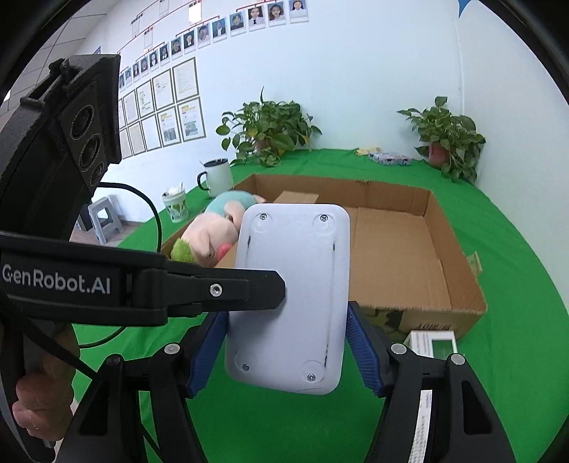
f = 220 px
Which is further off, point (193,286) or point (168,155)?
=> Point (168,155) is the more distant one.
Point (257,403): more than 50 centimeters from the lens or not?
=> no
I want to know how far point (257,403) is from point (110,213). Use centimeters. Roughly is fine.
=> My estimate is 309 centimeters.
How far away from the viewer does point (266,260) sit, in centimeters? Roughly is fine.
=> Looks like 13 centimeters.
Which is at less depth: point (290,234) or point (306,189)?
=> Point (290,234) is in front.
What is the Euclidean distance between point (306,189) and point (266,260), in centimeters? Roughly is fine.
=> Best guess: 45 centimeters.
